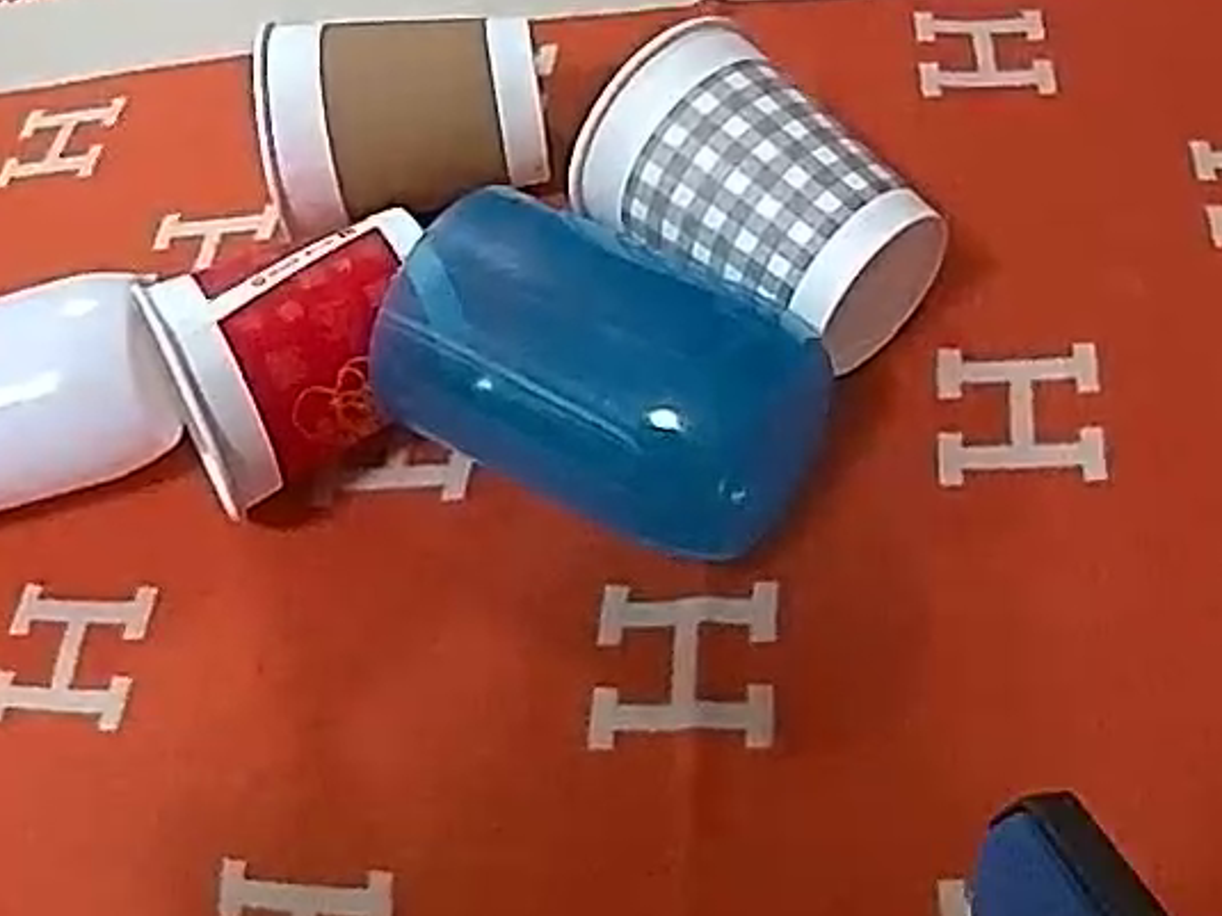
### If this image were displayed mirrored, would the brown-sleeved paper cup located at (364, 110) show up on the right or left half?
right

### Is this statement false or true: the white cup located at (10, 400) is not to the right of the brown-sleeved paper cup located at (364, 110)?
true

### If I drag the blue cup located at (542, 348) straight away from the white cup located at (10, 400), which way does it move in the image, right or left?
right

### Using the usual image convention with the origin at the top-left corner, which has a greater row index: the blue cup located at (542, 348) or the grey checked paper cup located at (706, 151)?
the blue cup

### Were the wrist camera rolled upside down about its lens axis, would the red paper cup located at (263, 348) show up to the left or right of the grey checked paper cup located at (706, 151)?
right

### From the camera's view, which side of the red paper cup located at (263, 348) should you push, right or left, to slide it toward the blue cup located at (542, 348)?
left

